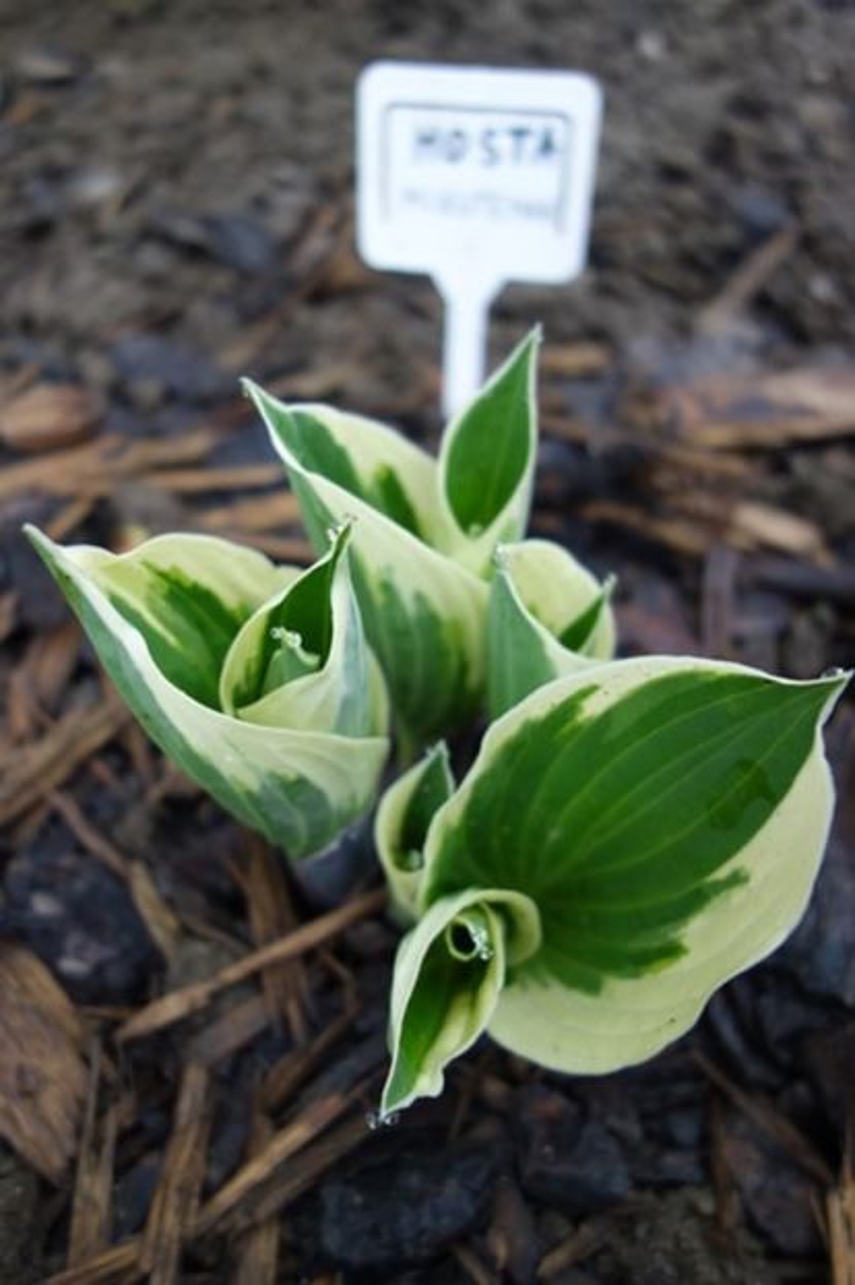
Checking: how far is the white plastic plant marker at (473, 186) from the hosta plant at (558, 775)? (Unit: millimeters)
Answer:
177
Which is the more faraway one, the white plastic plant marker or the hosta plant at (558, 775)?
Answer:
white plastic plant marker
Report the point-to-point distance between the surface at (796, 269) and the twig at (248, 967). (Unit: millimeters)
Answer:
292
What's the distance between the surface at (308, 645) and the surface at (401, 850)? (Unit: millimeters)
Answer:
56
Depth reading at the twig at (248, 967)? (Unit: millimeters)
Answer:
419
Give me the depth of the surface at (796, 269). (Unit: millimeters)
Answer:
601
